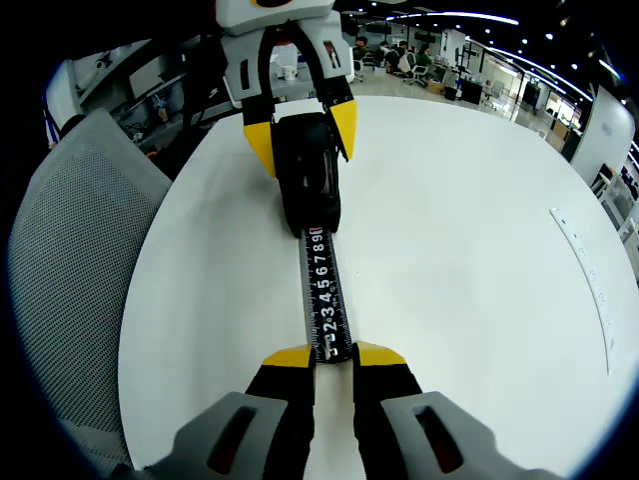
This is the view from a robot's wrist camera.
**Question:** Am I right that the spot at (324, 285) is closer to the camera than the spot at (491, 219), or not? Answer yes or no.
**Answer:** yes

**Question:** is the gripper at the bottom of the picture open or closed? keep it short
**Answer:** mostly closed, gripping something

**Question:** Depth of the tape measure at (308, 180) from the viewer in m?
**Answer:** about 0.139 m

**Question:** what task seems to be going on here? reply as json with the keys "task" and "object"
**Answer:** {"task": "pulling out the tape with two grippers", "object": "tape measure"}

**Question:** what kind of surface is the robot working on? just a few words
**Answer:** a white tabletop

